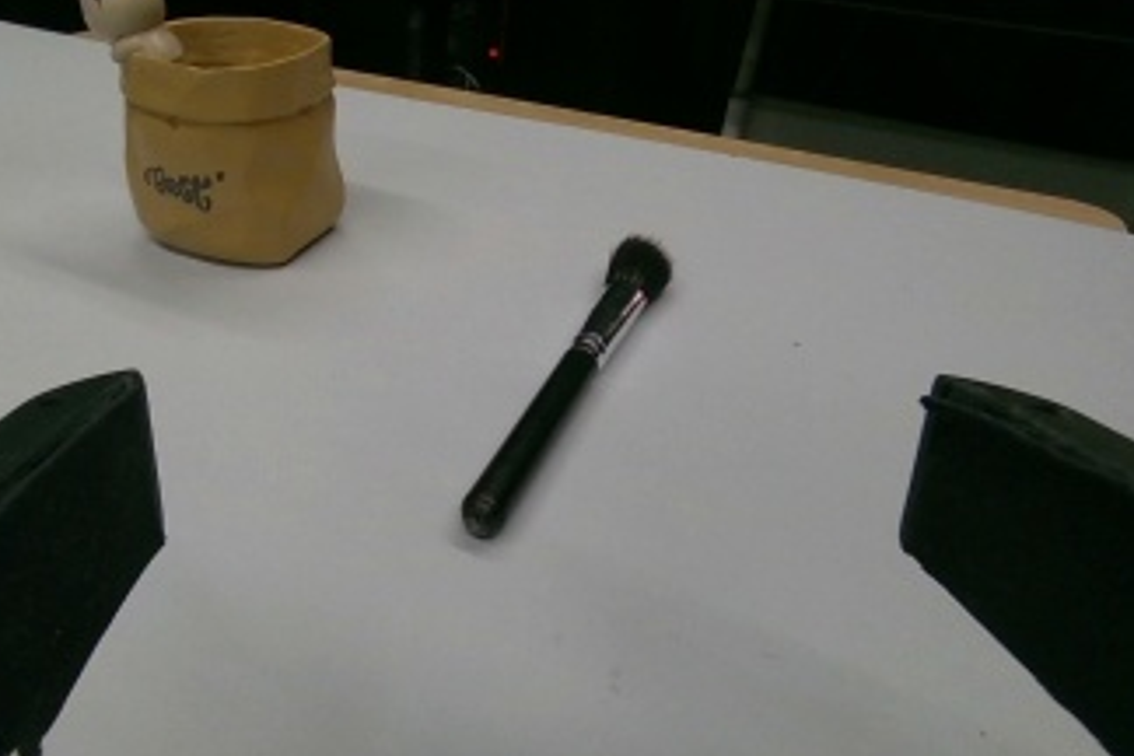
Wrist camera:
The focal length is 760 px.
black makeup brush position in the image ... (x=561, y=397)
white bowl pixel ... not visible
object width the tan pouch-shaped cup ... 7.7 centimetres
